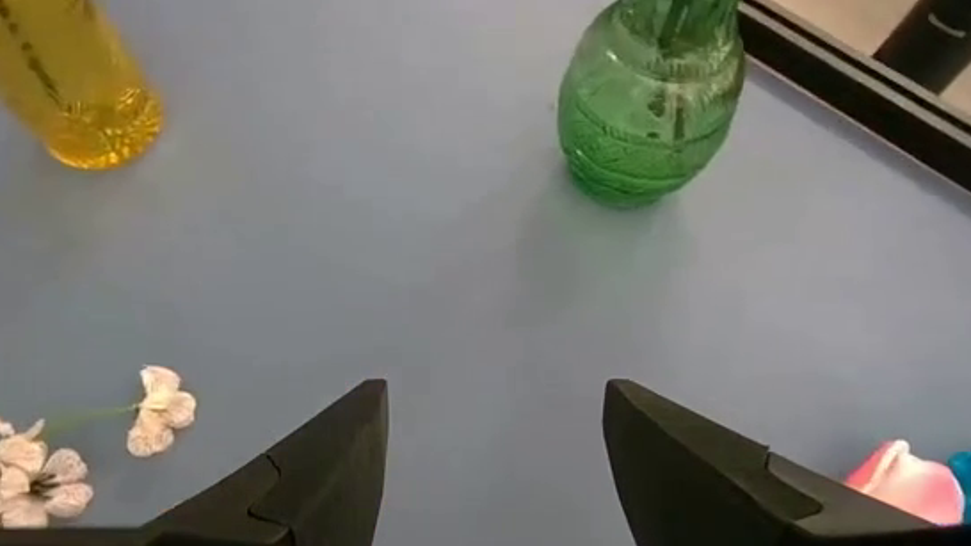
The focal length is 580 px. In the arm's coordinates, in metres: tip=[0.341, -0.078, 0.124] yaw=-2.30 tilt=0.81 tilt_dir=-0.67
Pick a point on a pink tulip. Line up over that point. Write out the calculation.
Pink tulip: at (904, 479)
Spot straight below the gripper: (501, 504)
Gap right in the image ≈ 0.142 m
Gap up in the image ≈ 0.005 m
Image right, in the arm's axes = (cos(yaw), sin(yaw)) = (cos(-2.30), sin(-2.30)) = (-0.666, -0.746)
Image up, in the arm's axes = (-sin(yaw), cos(yaw)) = (0.746, -0.666)
Move = gap right × image right + gap up × image up = 0.142 × (-0.666, -0.746) + 0.005 × (0.746, -0.666) = (-0.091, -0.109) m
Target = tip + move = (0.341, -0.078) + (-0.091, -0.109) = (0.250, -0.187) m
Distance to move = √((-0.091)² + (-0.109)²) = 0.142 m
Lined up to begin with (within 0.02 m)? 0.142 ≥ 0.02, so no
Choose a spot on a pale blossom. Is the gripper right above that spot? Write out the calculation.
Pale blossom: at (168, 404)
Spot straight below the gripper: (501, 504)
Gap right in the image ≈ -0.136 m
Gap up in the image ≈ 0.038 m
Image right, in the arm's axes = (cos(yaw), sin(yaw)) = (cos(-2.30), sin(-2.30)) = (-0.666, -0.746)
Image up, in the arm's axes = (-sin(yaw), cos(yaw)) = (0.746, -0.666)
Move = gap right × image right + gap up × image up = -0.136 × (-0.666, -0.746) + 0.038 × (0.746, -0.666) = (0.119, 0.076) m
Target = tip + move = (0.341, -0.078) + (0.119, 0.076) = (0.460, -0.002) m
Distance to move = √(0.119² + 0.076²) = 0.141 m
Lined up (within 0.02 m)? 0.141 ≥ 0.02, so no
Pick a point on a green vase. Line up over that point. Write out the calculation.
Green vase: at (655, 75)
Spot straight below the gripper: (501, 504)
Gap right in the image ≈ 0.061 m
Gap up in the image ≈ 0.142 m
Image right, in the arm's axes = (cos(yaw), sin(yaw)) = (cos(-2.30), sin(-2.30)) = (-0.666, -0.746)
Image up, in the arm's axes = (-sin(yaw), cos(yaw)) = (0.746, -0.666)
Move = gap right × image right + gap up × image up = 0.061 × (-0.666, -0.746) + 0.142 × (0.746, -0.666) = (0.065, -0.140) m
Target = tip + move = (0.341, -0.078) + (0.065, -0.140) = (0.406, -0.218) m
Distance to move = √(0.065² + (-0.140)²) = 0.154 m
Lined up to begin with (within 0.02 m)? 0.154 ≥ 0.02, so no
